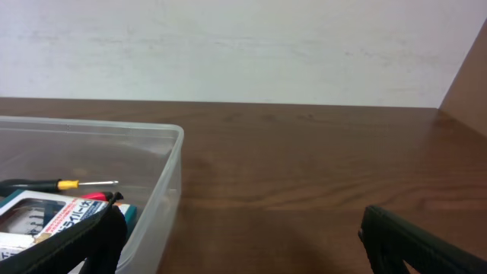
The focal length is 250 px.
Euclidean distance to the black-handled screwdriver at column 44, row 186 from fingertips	33.2 cm
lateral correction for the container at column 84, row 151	left
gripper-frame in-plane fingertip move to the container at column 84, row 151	left 20.1 cm, then down 7.6 cm
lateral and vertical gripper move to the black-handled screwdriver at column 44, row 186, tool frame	left 25.2 cm, then down 11.6 cm
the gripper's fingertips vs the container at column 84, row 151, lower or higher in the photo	lower
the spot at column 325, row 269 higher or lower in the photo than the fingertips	lower
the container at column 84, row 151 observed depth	31.2 cm
